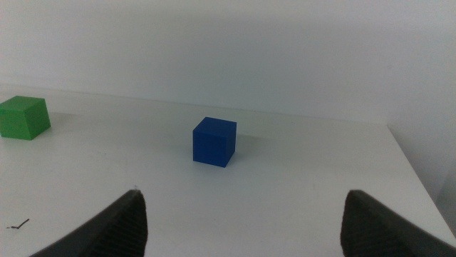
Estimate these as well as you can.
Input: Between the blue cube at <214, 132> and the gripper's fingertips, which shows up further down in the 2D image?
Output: the gripper's fingertips
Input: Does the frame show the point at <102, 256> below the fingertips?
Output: yes
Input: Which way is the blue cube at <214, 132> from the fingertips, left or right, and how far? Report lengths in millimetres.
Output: left 25 mm
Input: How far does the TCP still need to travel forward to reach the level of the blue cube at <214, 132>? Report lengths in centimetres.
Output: approximately 31.9 cm
